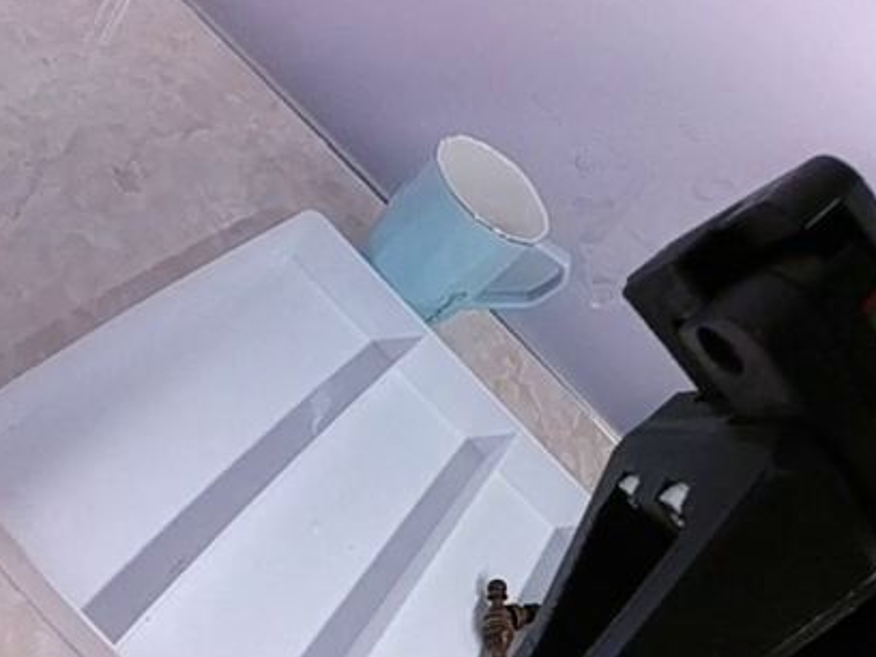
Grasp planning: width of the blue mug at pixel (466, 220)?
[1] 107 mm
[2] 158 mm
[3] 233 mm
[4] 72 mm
1
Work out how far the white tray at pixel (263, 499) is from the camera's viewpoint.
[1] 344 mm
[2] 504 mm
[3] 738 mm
1
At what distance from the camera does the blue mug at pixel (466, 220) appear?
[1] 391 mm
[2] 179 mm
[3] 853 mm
1
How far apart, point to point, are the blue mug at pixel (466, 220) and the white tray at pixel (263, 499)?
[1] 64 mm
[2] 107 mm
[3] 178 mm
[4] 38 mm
3
